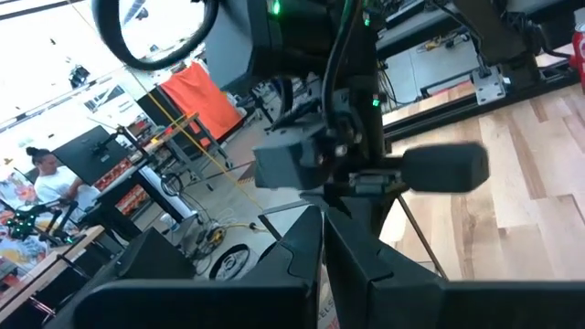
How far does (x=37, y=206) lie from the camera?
2701 mm

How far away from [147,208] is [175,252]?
64.95 inches

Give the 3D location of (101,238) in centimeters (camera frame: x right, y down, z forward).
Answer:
(-171.0, 63.5, 259.7)

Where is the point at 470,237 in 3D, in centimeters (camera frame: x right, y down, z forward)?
(24.5, 9.8, 41.1)

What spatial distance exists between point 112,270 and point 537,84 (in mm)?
2563

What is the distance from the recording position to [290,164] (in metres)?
0.181

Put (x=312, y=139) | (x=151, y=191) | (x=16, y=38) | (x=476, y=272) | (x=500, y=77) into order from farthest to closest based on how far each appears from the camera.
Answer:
(x=16, y=38), (x=151, y=191), (x=500, y=77), (x=476, y=272), (x=312, y=139)

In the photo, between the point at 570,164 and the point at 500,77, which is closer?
the point at 570,164

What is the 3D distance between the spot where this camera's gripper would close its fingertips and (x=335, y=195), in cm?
12.4

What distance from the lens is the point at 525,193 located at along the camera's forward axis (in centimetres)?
41.8

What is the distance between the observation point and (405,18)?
108.9cm

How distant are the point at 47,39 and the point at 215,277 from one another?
17.766 feet

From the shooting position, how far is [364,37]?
0.213 meters

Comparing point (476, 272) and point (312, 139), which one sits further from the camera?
point (476, 272)

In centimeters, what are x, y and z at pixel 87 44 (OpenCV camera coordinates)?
(-313.0, -185.2, 440.9)

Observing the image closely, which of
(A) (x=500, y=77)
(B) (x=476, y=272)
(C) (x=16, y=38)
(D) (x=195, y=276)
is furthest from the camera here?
(C) (x=16, y=38)

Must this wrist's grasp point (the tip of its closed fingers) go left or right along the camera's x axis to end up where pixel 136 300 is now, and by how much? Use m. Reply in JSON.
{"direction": "left", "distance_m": 0.029}

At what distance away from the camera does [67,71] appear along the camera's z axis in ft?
13.995

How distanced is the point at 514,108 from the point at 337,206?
21.64 inches

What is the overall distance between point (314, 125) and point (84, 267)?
3203 mm

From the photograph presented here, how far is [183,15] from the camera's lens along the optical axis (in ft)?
16.434

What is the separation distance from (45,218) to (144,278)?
1.435 m

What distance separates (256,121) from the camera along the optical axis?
602.8cm

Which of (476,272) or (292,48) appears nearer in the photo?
(292,48)

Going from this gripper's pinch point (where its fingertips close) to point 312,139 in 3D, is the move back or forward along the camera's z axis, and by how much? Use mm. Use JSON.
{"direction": "forward", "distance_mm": 60}

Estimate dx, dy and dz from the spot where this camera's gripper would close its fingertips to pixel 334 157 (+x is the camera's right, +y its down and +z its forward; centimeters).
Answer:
(1.4, -2.5, 7.2)

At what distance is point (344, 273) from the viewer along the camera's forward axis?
0.250ft
